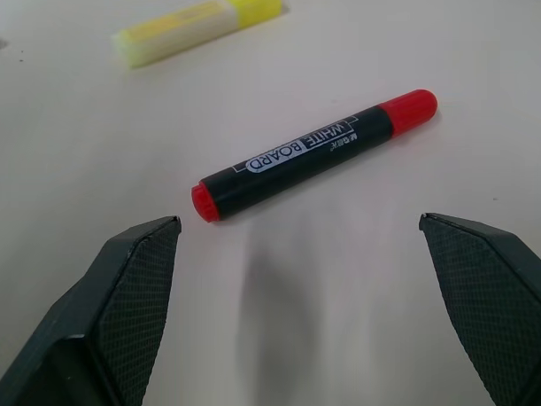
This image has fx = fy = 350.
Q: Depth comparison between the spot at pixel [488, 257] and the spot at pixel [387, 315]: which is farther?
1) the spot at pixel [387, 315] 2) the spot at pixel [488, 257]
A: 1) the spot at pixel [387, 315]
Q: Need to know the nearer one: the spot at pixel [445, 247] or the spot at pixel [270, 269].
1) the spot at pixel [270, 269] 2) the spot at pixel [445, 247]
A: 2) the spot at pixel [445, 247]
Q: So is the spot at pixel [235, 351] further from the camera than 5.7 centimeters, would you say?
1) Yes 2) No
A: 1) Yes
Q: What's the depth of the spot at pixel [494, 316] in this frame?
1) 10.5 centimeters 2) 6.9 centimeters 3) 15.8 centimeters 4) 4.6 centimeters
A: 2) 6.9 centimeters
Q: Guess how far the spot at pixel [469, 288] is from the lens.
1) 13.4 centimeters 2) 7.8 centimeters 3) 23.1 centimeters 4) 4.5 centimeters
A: 2) 7.8 centimeters
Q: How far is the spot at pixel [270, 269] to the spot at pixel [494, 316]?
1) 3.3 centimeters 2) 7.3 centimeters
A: 2) 7.3 centimeters
